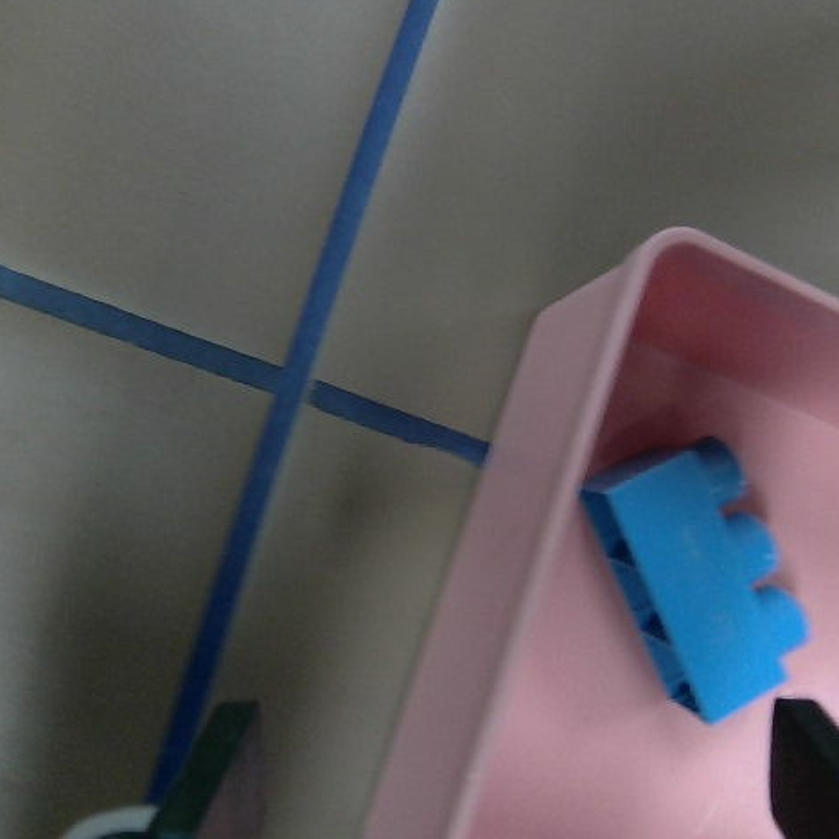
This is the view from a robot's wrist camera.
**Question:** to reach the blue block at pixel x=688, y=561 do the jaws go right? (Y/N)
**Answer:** Y.

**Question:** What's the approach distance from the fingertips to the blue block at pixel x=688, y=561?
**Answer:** Approx. 13.9 centimeters.

